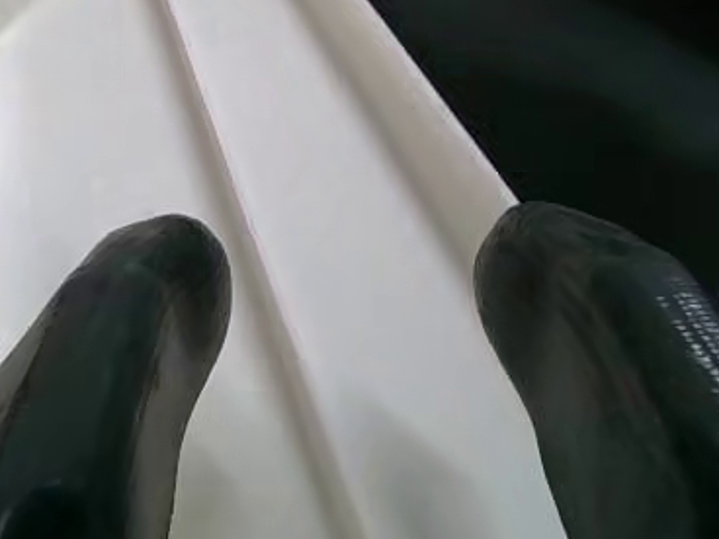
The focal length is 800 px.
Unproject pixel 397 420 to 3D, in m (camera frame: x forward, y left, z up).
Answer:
(0.123, -0.006, -0.023)

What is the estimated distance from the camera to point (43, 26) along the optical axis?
0.214 m

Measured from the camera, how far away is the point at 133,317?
7.1 cm

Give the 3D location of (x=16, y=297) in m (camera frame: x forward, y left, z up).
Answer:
(0.150, 0.067, -0.006)

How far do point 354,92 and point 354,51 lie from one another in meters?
0.010

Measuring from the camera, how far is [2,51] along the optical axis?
0.207 metres

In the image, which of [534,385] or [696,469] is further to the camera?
[534,385]

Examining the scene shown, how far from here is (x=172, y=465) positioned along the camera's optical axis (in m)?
0.078

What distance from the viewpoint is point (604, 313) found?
71mm

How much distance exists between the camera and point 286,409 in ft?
0.425

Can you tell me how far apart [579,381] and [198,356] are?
0.041 metres

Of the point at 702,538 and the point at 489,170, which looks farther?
the point at 489,170

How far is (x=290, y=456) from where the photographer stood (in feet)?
0.407

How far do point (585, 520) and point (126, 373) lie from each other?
1.73 inches

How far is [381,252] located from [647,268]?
0.254 ft

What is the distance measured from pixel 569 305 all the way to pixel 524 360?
1.5 centimetres

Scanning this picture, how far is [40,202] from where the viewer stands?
0.166 meters

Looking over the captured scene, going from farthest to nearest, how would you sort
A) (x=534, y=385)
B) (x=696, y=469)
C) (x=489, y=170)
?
(x=489, y=170)
(x=534, y=385)
(x=696, y=469)

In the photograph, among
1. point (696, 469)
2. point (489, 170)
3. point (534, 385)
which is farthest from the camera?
point (489, 170)

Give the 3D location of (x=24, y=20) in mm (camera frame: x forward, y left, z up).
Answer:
(218, 98, 73)

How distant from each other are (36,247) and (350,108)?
0.240 ft

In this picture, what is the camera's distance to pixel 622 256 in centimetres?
7.7
